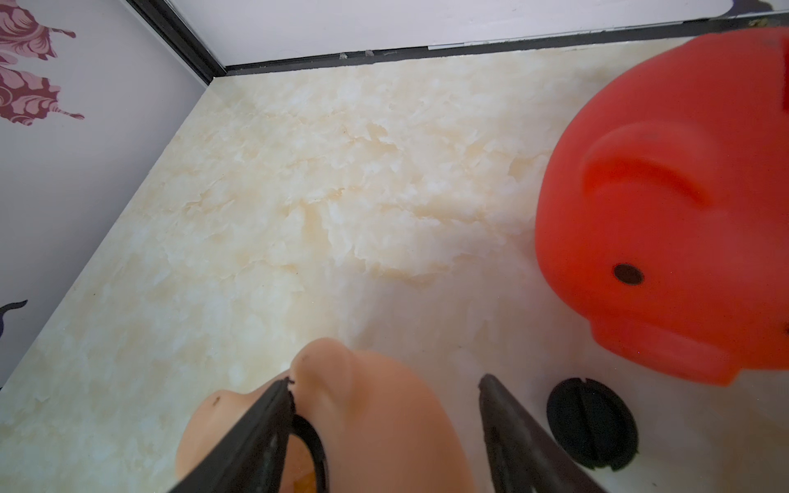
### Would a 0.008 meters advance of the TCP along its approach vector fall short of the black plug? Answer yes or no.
yes

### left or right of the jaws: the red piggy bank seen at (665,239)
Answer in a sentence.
Aligning the TCP with the red piggy bank requires a shift to the right.

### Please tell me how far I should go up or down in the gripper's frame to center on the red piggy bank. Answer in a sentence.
In the eye-in-hand camera, the up/down gap between the gripper's aim and the red piggy bank is 0.051 meters up.

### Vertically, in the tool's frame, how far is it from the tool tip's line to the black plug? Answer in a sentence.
According to the wrist camera, the black plug sits relative to the claw's center line at 0.047 meters down.

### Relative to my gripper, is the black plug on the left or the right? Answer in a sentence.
To reach the black plug, the hand has to go right.

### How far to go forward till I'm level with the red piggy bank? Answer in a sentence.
Looking down the gripper's axis, the fingertips are behind the red piggy bank by 0.011 meters.

